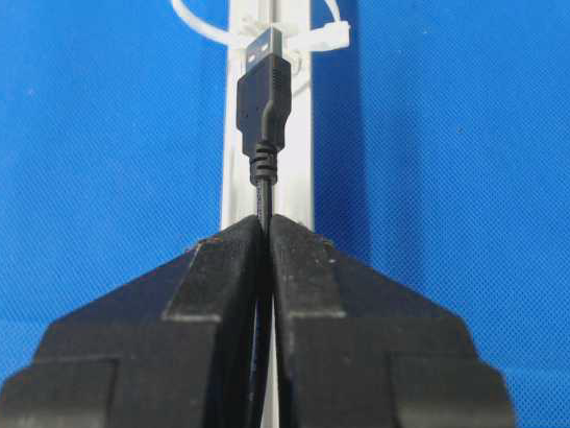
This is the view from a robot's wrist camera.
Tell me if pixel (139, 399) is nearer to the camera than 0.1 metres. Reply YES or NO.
YES
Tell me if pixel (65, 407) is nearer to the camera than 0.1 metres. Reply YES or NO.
YES
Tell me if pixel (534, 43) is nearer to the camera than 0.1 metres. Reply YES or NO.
NO
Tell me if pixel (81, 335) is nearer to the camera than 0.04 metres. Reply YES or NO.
NO
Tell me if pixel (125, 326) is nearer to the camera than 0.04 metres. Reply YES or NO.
NO
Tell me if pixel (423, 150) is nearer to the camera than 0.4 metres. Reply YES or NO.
YES
